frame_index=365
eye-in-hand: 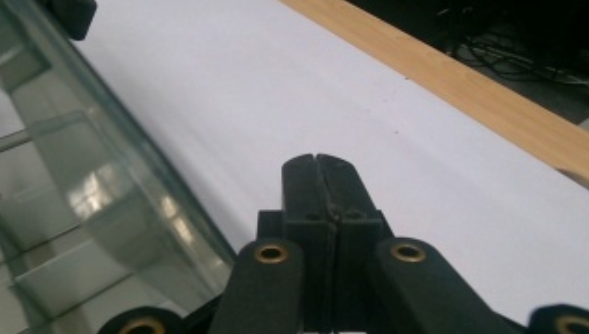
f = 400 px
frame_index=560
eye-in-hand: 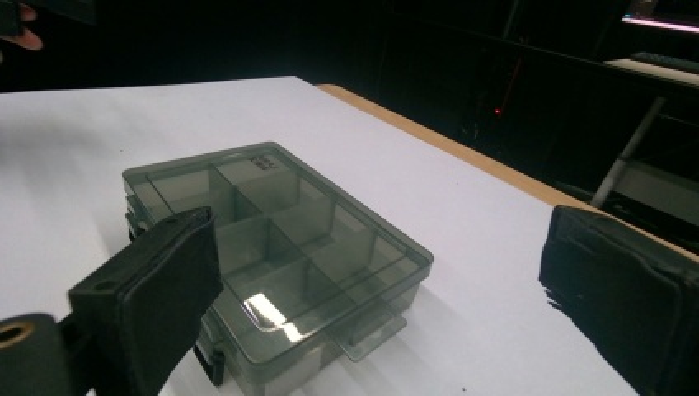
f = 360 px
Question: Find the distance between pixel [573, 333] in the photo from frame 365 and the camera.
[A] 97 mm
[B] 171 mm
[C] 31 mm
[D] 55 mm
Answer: [D]

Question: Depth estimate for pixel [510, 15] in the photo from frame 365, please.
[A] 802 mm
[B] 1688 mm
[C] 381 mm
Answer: [B]

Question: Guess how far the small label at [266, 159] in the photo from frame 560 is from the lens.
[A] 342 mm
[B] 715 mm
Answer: [A]

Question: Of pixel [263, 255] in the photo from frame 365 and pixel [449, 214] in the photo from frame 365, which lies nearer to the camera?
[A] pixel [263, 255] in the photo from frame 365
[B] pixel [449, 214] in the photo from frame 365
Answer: [A]

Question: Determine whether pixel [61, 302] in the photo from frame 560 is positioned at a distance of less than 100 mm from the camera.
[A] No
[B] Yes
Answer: [A]

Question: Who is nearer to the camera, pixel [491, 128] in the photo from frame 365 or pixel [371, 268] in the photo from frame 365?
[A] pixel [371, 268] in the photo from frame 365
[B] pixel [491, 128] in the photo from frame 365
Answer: [A]

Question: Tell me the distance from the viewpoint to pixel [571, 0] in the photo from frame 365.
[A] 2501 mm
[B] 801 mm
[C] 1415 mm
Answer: [C]

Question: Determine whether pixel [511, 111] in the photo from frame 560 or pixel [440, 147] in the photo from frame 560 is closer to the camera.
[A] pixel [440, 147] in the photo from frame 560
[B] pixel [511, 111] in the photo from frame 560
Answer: [A]

